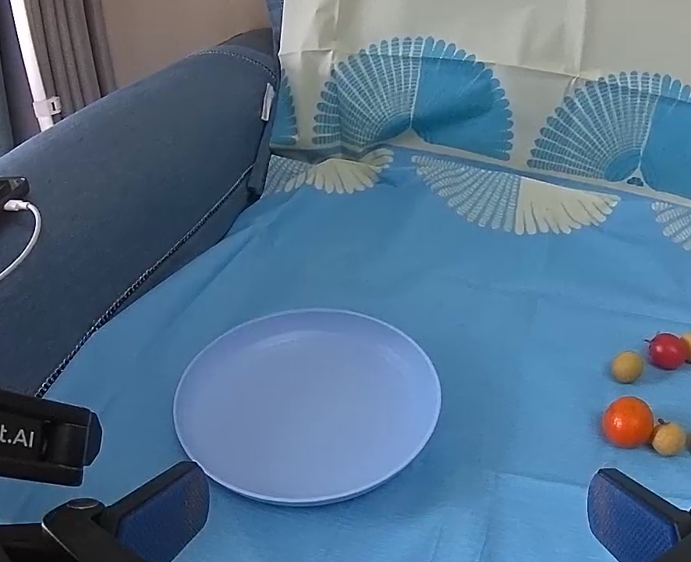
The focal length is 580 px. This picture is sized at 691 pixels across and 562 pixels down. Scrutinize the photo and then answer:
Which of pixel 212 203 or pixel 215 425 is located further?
pixel 212 203

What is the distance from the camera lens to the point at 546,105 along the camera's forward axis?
2.118ft

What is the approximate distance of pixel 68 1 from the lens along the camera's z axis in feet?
2.908

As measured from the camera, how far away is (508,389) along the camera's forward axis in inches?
16.88

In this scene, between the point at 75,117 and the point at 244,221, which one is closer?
the point at 75,117

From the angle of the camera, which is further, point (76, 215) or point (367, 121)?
point (367, 121)

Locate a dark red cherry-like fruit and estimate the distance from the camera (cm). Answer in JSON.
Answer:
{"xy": [667, 351], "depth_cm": 42.3}

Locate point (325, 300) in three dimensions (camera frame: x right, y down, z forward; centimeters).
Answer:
(-1.8, 1.7, 52.8)

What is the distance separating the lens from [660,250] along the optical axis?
565mm

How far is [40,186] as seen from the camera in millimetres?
439

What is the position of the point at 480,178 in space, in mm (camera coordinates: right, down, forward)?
(158, -123, 672)

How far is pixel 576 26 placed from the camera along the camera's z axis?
1.972 ft

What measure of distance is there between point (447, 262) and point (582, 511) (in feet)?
0.958

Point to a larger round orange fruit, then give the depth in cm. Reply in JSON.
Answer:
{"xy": [626, 421], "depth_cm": 36.2}

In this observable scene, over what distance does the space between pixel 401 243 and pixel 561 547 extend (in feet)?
1.166

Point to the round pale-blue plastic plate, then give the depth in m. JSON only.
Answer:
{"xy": [218, 427], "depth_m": 0.401}

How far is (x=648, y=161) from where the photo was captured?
633 millimetres

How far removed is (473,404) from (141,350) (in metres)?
0.273

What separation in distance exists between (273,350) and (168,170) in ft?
0.735

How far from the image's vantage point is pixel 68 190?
1.485 feet
